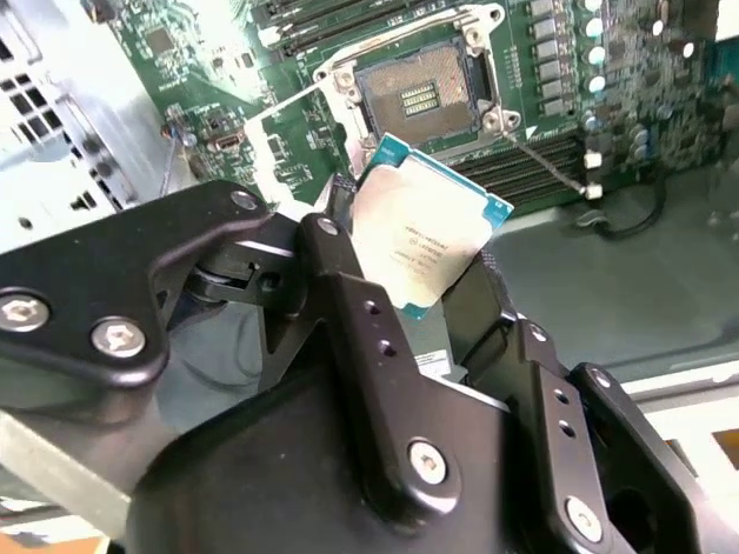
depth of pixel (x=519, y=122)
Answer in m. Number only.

0.262

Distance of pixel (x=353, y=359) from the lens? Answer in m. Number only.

0.075

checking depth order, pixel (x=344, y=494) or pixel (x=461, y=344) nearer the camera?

pixel (x=344, y=494)

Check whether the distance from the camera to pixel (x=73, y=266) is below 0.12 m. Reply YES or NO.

YES

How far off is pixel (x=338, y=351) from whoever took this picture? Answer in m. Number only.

0.079

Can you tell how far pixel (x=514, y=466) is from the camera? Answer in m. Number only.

0.081

